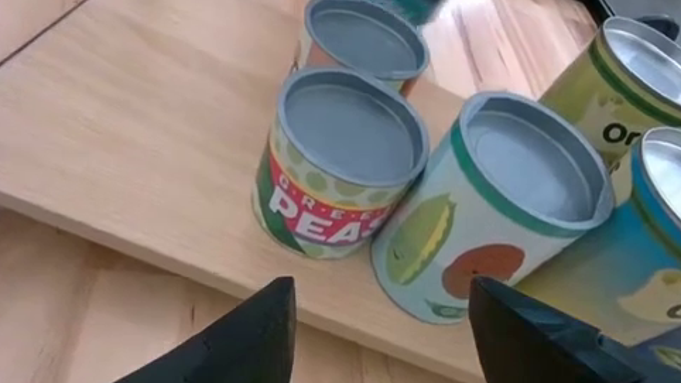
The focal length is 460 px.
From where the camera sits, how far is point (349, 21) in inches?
9.18

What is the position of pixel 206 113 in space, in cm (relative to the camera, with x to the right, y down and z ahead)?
(-6.9, -4.0, 23.8)

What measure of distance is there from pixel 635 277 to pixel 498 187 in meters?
0.062

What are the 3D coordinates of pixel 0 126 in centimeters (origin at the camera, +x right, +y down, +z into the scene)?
(-14.3, -2.7, 19.4)

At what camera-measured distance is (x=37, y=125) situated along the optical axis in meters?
0.200

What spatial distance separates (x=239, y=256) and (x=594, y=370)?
0.512 feet

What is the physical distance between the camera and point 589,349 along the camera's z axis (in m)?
0.067

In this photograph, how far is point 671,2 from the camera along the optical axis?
10.946 ft

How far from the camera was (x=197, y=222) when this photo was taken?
19.9 cm

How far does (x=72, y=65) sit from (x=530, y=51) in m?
0.452

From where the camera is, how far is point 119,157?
205 millimetres

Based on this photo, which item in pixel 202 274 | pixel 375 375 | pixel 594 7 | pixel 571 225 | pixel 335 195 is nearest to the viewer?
pixel 571 225

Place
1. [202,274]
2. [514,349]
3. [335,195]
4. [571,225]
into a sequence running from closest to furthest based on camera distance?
1. [514,349]
2. [571,225]
3. [335,195]
4. [202,274]

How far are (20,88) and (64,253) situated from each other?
0.253 feet

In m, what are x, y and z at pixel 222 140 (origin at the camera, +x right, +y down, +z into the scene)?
(-0.059, -0.025, 0.231)

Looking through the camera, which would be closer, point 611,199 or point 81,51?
point 611,199

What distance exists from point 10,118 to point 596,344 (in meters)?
0.229

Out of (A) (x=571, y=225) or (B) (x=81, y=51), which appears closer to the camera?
(A) (x=571, y=225)

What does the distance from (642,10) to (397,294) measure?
11.982 feet

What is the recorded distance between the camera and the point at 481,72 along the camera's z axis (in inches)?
17.50

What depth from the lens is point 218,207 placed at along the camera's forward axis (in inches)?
8.15

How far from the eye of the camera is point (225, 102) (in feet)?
0.808

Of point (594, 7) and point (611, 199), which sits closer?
point (611, 199)
